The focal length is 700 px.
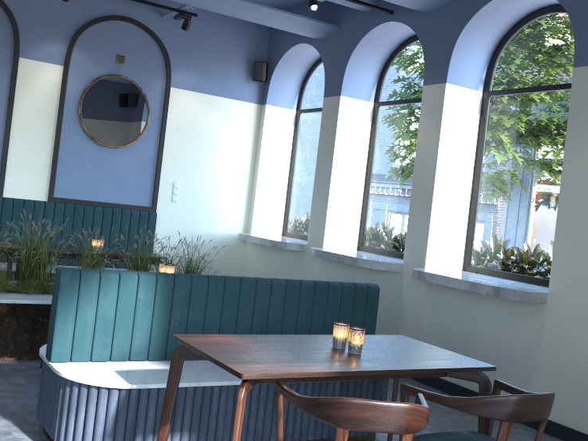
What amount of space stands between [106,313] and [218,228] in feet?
16.8

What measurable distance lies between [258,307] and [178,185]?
14.7 ft

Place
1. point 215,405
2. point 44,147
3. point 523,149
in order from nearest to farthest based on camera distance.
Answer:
point 215,405 < point 523,149 < point 44,147

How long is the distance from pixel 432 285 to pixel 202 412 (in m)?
3.09

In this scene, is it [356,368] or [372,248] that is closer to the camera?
[356,368]

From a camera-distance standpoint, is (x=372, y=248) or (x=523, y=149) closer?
(x=523, y=149)

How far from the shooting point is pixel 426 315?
631 cm

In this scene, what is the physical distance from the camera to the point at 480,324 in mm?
5798

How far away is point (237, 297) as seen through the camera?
4.26m

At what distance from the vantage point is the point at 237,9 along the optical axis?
7.24 m

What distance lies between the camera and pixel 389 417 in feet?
8.11

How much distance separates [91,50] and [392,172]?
367 centimetres

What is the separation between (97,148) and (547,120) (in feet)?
15.9

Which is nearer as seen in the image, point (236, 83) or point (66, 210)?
point (66, 210)

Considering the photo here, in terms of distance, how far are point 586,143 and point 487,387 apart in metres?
2.40

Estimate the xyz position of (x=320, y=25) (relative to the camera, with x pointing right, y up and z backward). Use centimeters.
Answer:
(30, 216, -770)

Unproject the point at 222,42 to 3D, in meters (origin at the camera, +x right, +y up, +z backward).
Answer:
(-0.91, 2.24, -8.73)

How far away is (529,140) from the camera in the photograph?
614 cm

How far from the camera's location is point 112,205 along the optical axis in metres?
8.11

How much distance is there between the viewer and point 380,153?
7805 mm

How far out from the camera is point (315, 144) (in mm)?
8882

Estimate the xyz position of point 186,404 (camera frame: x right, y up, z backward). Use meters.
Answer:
(-0.56, -0.96, -3.68)

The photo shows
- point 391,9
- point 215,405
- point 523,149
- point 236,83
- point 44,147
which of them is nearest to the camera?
point 215,405
